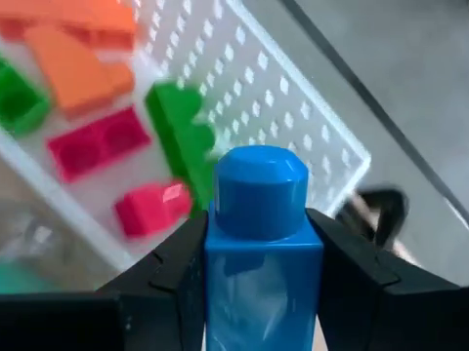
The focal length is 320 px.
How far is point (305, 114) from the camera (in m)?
0.20
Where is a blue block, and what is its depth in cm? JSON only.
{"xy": [263, 242], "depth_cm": 8.2}
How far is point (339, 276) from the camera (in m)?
0.07
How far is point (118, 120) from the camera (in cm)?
22.5
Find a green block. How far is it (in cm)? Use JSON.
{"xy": [17, 105], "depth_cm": 21.2}
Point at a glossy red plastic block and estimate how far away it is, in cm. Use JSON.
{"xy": [89, 147], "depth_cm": 21.4}
